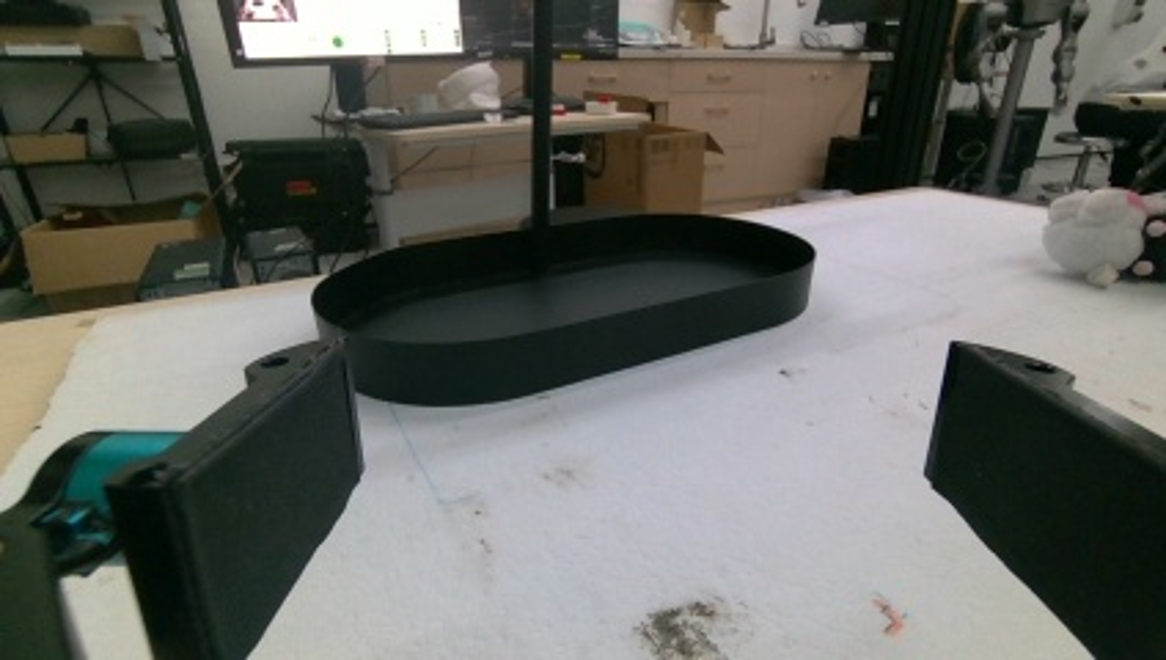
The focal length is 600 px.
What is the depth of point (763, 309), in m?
0.321
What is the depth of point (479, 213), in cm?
203.9
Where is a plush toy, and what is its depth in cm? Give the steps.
Pixel: (1101, 226)
Edge pixels: (1104, 191), (1104, 284)
Size in pixels = 284 - 191 = 93 px
Actual size ≈ 6.0 cm
Distance from the camera = focal length · actual size / size in pixels = 600 · 6.0 / 93 = 38.7 cm
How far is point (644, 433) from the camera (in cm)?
23.8
